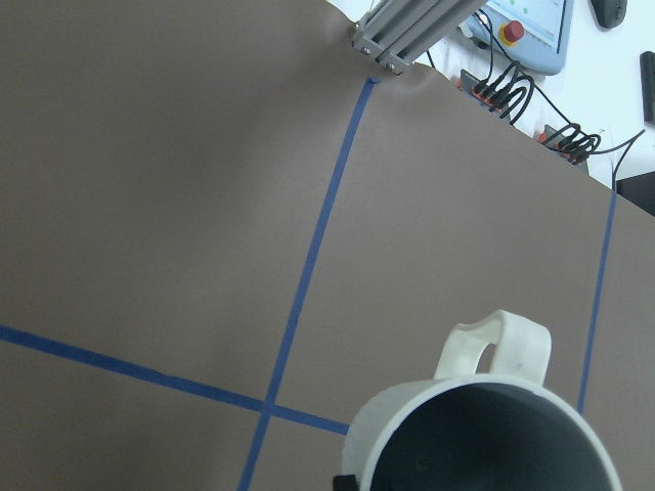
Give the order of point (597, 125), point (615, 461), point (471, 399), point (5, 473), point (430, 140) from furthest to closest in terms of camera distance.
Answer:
point (597, 125) → point (615, 461) → point (430, 140) → point (5, 473) → point (471, 399)

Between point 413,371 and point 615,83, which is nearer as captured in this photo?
point 413,371

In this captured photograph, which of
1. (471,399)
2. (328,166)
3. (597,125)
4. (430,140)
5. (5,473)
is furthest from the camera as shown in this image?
(597,125)

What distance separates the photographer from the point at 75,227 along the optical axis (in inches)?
14.90

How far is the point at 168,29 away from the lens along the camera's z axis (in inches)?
16.86

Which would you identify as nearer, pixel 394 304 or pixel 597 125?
pixel 394 304

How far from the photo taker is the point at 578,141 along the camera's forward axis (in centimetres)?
71.9

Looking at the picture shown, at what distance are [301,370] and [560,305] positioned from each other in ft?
1.16

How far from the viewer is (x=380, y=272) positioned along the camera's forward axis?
0.49m

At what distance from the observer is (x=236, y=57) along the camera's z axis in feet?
1.49

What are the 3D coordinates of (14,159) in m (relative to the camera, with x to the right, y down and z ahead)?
(-0.242, -0.069, 0.367)

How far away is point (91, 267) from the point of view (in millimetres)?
380

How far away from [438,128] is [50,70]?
1.270 ft

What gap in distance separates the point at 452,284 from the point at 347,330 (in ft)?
0.46

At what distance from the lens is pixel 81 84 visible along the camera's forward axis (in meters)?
0.39

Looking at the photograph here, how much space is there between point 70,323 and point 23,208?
9.6 centimetres

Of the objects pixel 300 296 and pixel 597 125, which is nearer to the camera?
pixel 300 296

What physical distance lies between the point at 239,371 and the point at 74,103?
10.39 inches

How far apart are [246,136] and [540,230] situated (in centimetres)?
38.3

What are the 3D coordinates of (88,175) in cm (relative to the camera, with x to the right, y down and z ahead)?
(-19.5, -5.9, 38.7)

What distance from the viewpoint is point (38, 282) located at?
0.36 m

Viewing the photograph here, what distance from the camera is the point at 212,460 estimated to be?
1.313 feet

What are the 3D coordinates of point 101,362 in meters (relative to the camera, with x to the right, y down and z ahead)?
(-0.178, 0.090, 0.375)
